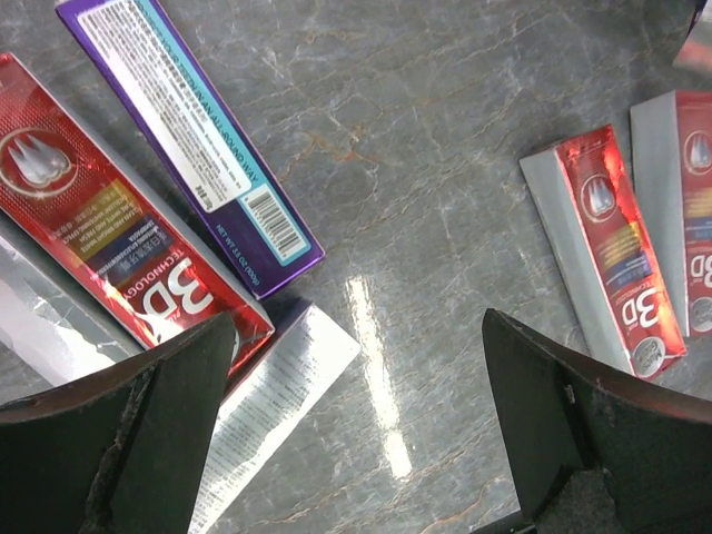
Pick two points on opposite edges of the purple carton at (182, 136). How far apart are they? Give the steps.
Actual size ~ 4.6 cm
Opposite edges: (158, 154), (226, 106)
Apparent size = sqrt((226 - 158)**2 + (154 - 106)**2) = 83 px
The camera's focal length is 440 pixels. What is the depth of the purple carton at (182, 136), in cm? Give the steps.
Depth = focal length * actual size / apparent size = 440 * 4.6 / 83 = 24.4 cm
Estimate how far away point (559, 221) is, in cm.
32.8
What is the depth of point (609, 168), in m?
0.318
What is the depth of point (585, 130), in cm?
36.3
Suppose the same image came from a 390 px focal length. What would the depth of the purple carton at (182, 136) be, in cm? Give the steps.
Depth = focal length * actual size / apparent size = 390 * 4.6 / 83 = 21.6 cm
